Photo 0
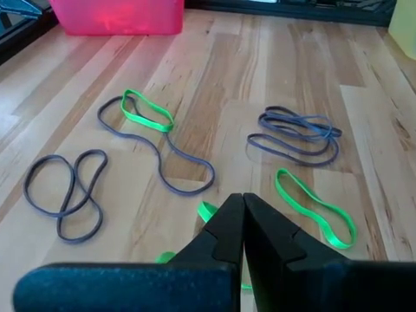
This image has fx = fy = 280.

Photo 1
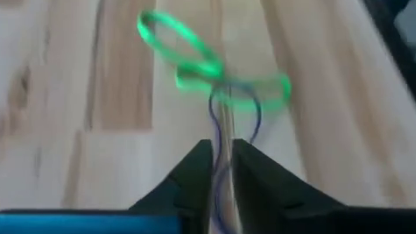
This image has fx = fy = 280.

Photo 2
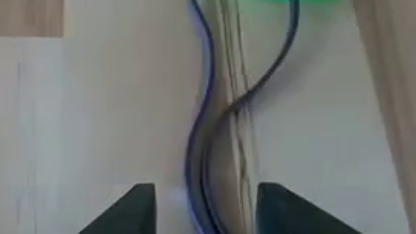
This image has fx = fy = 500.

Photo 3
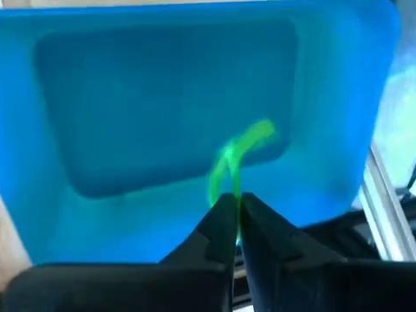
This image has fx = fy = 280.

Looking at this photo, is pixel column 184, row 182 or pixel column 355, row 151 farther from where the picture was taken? Pixel column 184, row 182.
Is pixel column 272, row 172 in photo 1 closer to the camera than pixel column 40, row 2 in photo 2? Yes.
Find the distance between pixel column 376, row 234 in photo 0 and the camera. About 19.3 cm.
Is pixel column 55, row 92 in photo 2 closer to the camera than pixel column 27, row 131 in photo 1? Yes.
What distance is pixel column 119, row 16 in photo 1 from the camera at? About 20.9 cm.
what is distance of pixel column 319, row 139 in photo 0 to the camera About 26.1 cm.
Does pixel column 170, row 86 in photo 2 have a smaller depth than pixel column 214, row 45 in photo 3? Yes.
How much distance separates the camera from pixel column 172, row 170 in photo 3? About 20.7 cm.
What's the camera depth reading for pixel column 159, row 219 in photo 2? About 11.8 cm.
